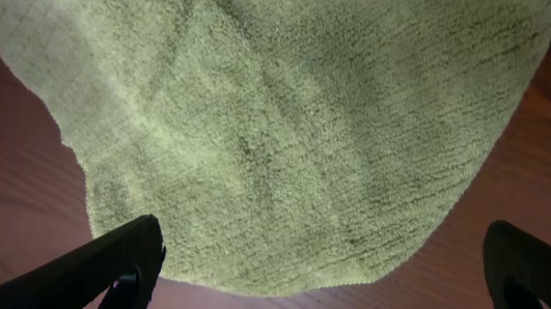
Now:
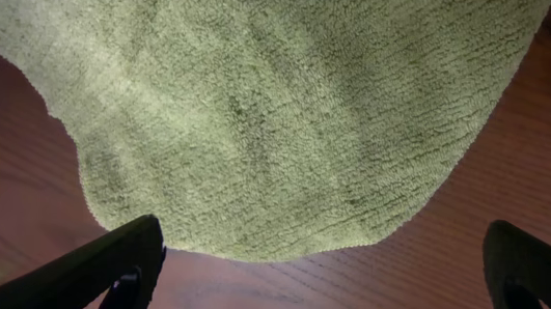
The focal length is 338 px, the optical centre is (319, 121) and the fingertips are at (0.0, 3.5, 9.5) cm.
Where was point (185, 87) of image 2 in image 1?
[198, 126]
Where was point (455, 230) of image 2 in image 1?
[450, 270]
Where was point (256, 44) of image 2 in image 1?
[267, 90]
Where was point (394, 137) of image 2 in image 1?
[393, 181]
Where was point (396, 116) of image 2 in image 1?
[396, 161]
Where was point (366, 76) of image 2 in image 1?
[368, 122]
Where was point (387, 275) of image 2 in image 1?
out of view
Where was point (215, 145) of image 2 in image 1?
[222, 181]
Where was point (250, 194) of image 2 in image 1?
[254, 229]
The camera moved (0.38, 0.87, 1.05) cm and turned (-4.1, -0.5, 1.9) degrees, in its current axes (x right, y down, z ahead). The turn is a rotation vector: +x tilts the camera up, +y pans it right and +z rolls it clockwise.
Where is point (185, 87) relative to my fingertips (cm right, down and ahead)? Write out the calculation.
Same point in image 1: (198, 126)
Lens distortion: small
Corrected for the turn = (198, 126) rotated by (4.1, 0.5, -1.9) degrees = (201, 106)
Disparity in y = 106 - 87 = 19 px
Pixels from centre = 106 - 121 = -15 px
Depth = (focal length · move down - pixels from centre · move ahead) / disparity = (338 · 0.87 - (-15) · 1.05) / 19 = (294.06 - (-15.75)) / 19 = 309.81 / 19 = 16.3 cm
Right of the camera = (x - centre x) · depth / focal length = (185 - 319) · 16.3 / 338 = -6.5 cm
Down from the camera = (y - centre y) · depth / focal length = (87 - 121) · 16.3 / 338 = -1.6 cm
From the fingertips = (right, down, depth) - fingertips = (-6.5, -1.6, 16.3) - (0.0, 3.5, 9.5) = (-6.5, -5.1, 6.8) cm
Between the fingers? no
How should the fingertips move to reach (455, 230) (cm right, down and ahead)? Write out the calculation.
Same point in image 1: (450, 270)
Lens distortion: small
Corrected for the turn = (450, 270) rotated by (4.1, 0.5, -1.9) degrees = (454, 238)
Disparity in y = 238 - 230 = 8 px, too small to triangulate
Depth by eye ≈ 17.2 cm
Right of the camera = (x - centre x) · depth / focal length = (455 - 319) · 17.2 / 338 = 6.9 cm
Down from the camera = (y - centre y) · depth / focal length = (230 - 121) · 17.2 / 338 = 5.5 cm
From the fingertips = (right, down, depth) - fingertips = (6.9, 5.5, 17.2) - (0.0, 3.5, 9.5) = (6.9, 2.0, 7.7) cm
Between the fingers? no
